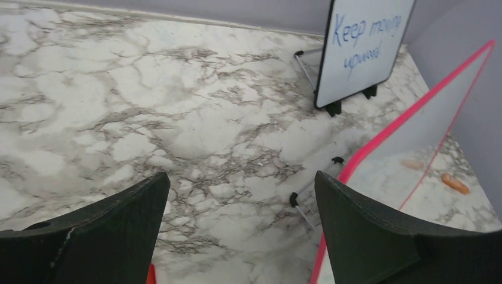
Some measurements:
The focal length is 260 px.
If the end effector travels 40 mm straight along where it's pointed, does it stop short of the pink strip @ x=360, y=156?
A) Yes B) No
B)
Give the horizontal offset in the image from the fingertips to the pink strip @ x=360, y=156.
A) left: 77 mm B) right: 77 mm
B)
